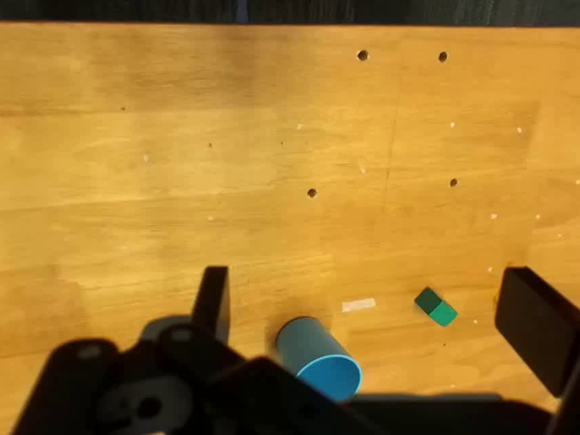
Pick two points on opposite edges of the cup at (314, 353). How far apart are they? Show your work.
Real size: about 10.4 cm
Edges: (280, 327), (359, 387)
Size in pixels = sqrt((359 - 280)^2 + (387 - 327)^2) = 99 px
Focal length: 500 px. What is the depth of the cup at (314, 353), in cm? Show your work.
Depth = focal length * real size / size in pixels = 500 * 10.4 / 99 = 52.5 cm
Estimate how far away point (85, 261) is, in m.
0.459
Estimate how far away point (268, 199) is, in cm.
48.1
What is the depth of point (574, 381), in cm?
9.4
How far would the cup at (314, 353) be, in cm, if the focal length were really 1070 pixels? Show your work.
Depth = focal length * real size / size in pixels = 1070 * 10.4 / 99 = 112.4 cm
